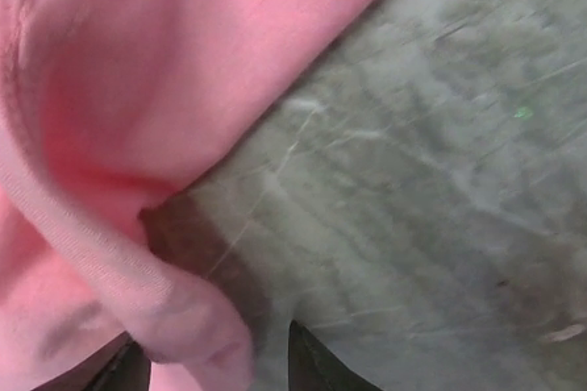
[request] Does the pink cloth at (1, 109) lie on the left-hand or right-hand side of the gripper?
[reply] left
